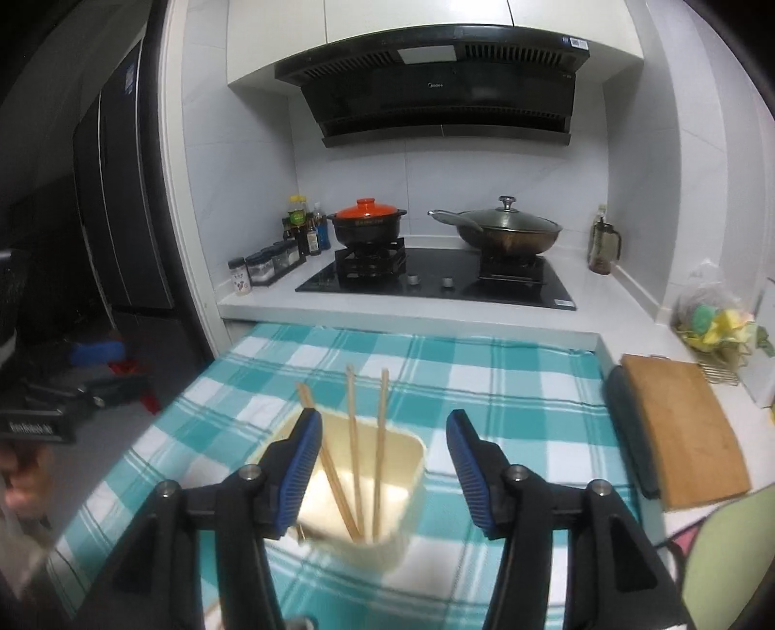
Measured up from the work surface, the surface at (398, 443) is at 10.4 cm.
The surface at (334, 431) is 9.7 cm above the work surface.
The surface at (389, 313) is 5.0 cm above the work surface.
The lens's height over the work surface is 35.4 cm.
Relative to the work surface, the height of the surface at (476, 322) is 4.7 cm.
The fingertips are 25.5 cm off the work surface.
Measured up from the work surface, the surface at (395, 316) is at 4.5 cm.
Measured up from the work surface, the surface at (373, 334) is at 0.0 cm.
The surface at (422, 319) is 4.4 cm above the work surface.
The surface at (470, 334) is 1.8 cm above the work surface.
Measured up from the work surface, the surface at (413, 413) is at 0.0 cm.
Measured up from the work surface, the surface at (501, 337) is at 1.8 cm.
